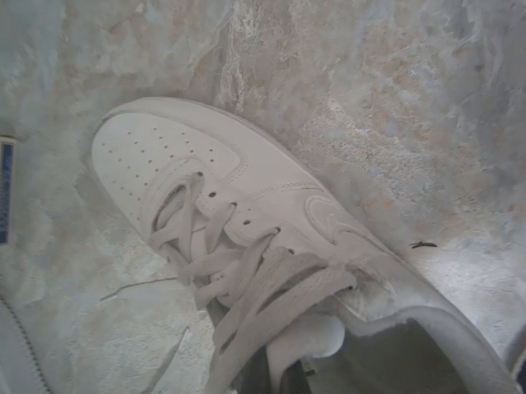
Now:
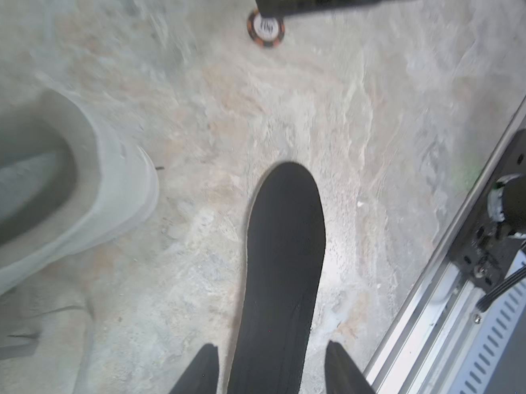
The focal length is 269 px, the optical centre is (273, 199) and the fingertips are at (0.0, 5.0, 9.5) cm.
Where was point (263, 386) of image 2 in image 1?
out of view
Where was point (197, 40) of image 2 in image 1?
out of view
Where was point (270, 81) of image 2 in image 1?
out of view
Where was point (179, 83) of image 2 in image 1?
[492, 141]
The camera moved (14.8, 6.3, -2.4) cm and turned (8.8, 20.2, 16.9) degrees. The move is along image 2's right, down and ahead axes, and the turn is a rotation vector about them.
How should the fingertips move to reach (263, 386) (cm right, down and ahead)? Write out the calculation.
Match in image 1: out of view, so can't triangulate
Depth ≈ 23.1 cm
Right of the camera ≈ -0.8 cm
Down from the camera ≈ 15.0 cm
From the fingertips = (right, down, depth) - fingertips = (-0.8, 15.0, 23.1) - (0.0, 5.0, 9.5) = (-0.8, 10.0, 13.6) cm
Between the fingers? no
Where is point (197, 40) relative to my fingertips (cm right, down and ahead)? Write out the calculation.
Match in image 1: out of view, so can't triangulate
Depth ≈ 25.3 cm
Right of the camera ≈ -7.2 cm
Down from the camera ≈ -14.2 cm
From the fingertips = (right, down, depth) - fingertips = (-7.2, -14.2, 25.3) - (0.0, 5.0, 9.5) = (-7.2, -19.2, 15.8) cm
Between the fingers? no
